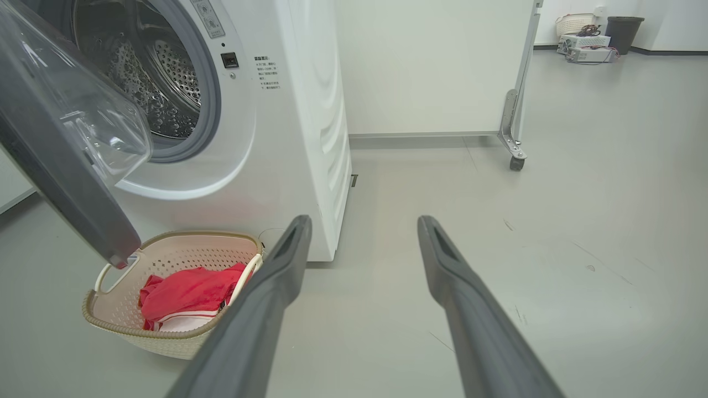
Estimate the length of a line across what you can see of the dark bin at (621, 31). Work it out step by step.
Real size: about 26.4 cm
Endpoints: (606, 24), (634, 37)
Size in the image = sqrt((634 - 606)^2 + (37 - 24)^2) = 31 px
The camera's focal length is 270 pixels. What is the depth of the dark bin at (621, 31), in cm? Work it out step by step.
Distance from the camera = focal length * real size / size in the image = 270 * 26.4 / 31 = 229.9 cm
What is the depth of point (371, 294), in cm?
60.8
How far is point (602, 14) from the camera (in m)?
2.40
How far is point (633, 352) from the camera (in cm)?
41.7
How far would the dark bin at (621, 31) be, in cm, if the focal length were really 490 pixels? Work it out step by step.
Distance from the camera = focal length * real size / size in the image = 490 * 26.4 / 31 = 417.3 cm
